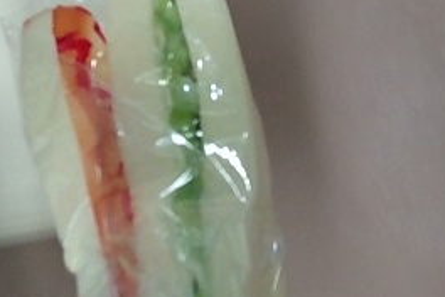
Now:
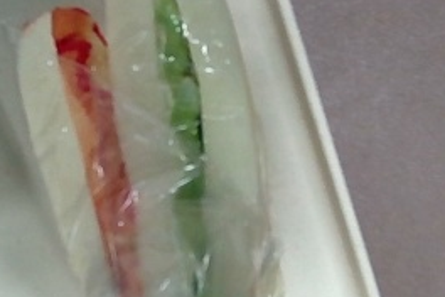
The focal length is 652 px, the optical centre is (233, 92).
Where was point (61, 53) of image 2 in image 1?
moved
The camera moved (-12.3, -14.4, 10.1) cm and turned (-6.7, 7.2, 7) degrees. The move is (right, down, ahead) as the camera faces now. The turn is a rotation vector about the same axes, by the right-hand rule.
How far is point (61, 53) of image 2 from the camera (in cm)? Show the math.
Same point in image 1: it moved, so can't triangulate
Depth ≈ 15.9 cm
